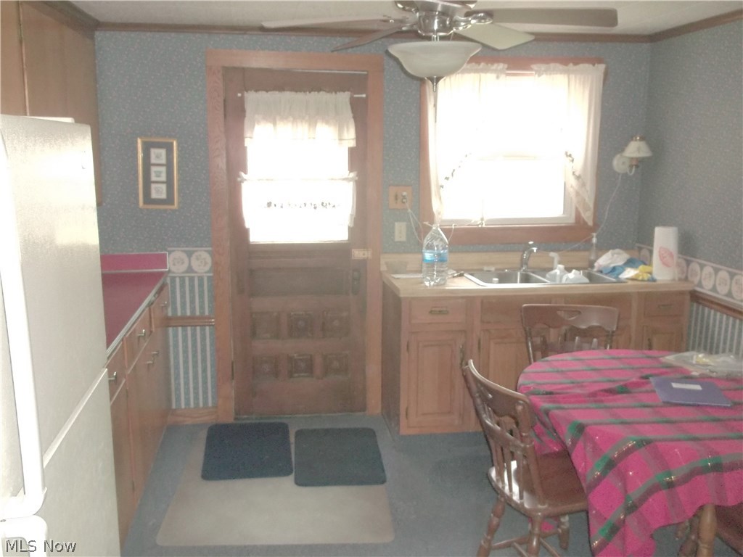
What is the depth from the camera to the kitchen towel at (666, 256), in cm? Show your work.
Edge pixels: (665, 226), (664, 281)
Actual size parallel to the image plane ≈ 31.4 cm
Apparent size = sqrt((665 - 664)^2 + (281 - 226)^2) = 55 px
Focal length ≈ 710 px
Depth = focal length * actual size / apparent size = 710 * 31.4 / 55 = 405.3 cm
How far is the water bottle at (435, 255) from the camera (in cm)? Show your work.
Edge pixels: (435, 224), (435, 286)
Actual size parallel to the image plane ≈ 33.6 cm
Apparent size = 286 - 224 = 62 px
Depth = focal length * actual size / apparent size = 710 * 33.6 / 62 = 384.8 cm
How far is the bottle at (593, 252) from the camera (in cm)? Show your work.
Edge pixels: (595, 232), (591, 268)
Actual size parallel to the image plane ≈ 22.4 cm
Apparent size = sqrt((595 - 591)^2 + (268 - 232)^2) = 36 px
Depth = focal length * actual size / apparent size = 710 * 22.4 / 36 = 441.8 cm
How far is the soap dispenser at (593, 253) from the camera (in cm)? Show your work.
Edge pixels: (595, 232), (591, 269)
Actual size parallel to the image plane ≈ 22.4 cm
Apparent size = sqrt((595 - 591)^2 + (269 - 232)^2) = 37 px
Depth = focal length * actual size / apparent size = 710 * 22.4 / 37 = 429.8 cm
